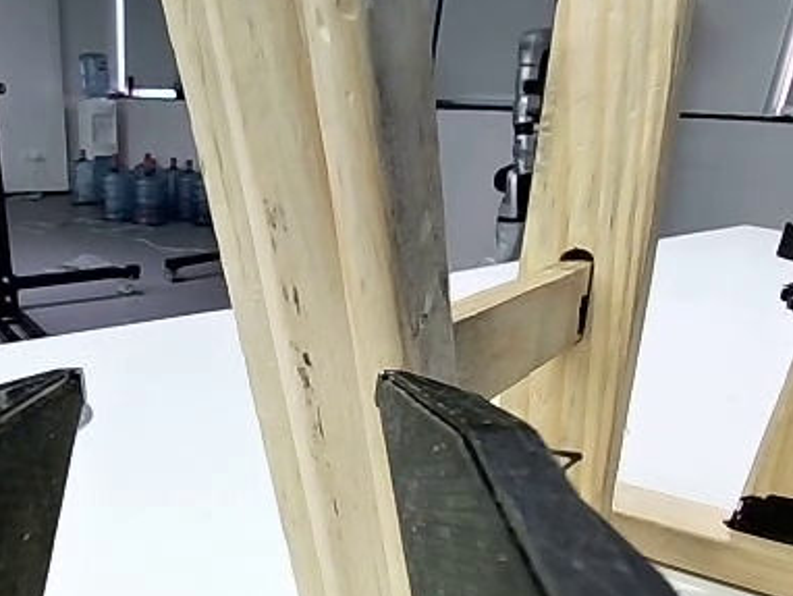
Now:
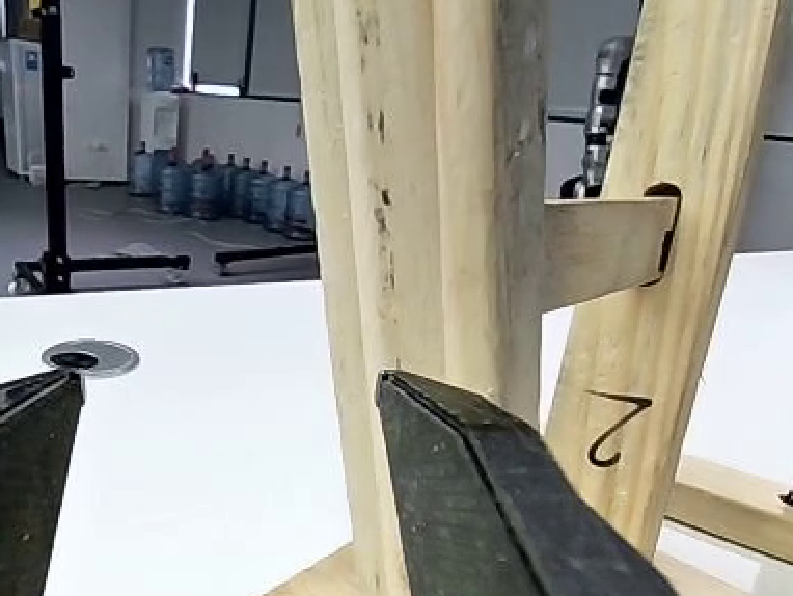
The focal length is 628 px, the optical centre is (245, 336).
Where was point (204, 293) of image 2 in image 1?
[158, 329]
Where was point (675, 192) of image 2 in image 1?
[588, 257]
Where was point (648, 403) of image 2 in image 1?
[579, 457]
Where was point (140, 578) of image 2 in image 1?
out of view
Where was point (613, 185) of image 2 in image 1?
[530, 256]
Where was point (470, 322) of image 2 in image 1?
hidden
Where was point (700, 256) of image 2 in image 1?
[615, 319]
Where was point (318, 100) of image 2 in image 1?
[237, 267]
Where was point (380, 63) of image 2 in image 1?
[289, 246]
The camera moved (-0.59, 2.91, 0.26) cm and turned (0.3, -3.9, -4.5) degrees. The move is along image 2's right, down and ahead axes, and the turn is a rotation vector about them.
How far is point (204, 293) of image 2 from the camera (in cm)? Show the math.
Match in image 1: (158, 329)
Lens distortion: small
With the camera's turn undone = (158, 329) rotated by (-0.3, 3.9, 4.5) degrees = (202, 327)
Parallax in y = 327 - 293 = 34 px
Pixels from centre = 327 - 336 = -9 px
Depth = (focal length * move down - pixels from centre * move ahead) / parallax = (628 * 2.91 - (-9) * 0.26) / 34 = (1827.48 - (-2.34)) / 34 = 1829.82 / 34 = 53.8 cm
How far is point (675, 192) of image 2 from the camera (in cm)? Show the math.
Match in image 1: (588, 257)
Lens distortion: small
With the camera's turn undone = (588, 257) rotated by (-0.3, 3.9, 4.5) degrees = (651, 287)
Parallax in y = 287 - 192 = 95 px
Pixels from centre = 287 - 336 = -49 px
Depth = (focal length * move down - pixels from centre * move ahead) / parallax = (628 * 2.91 - (-49) * 0.26) / 95 = (1827.48 - (-12.74)) / 95 = 1840.22 / 95 = 19.4 cm
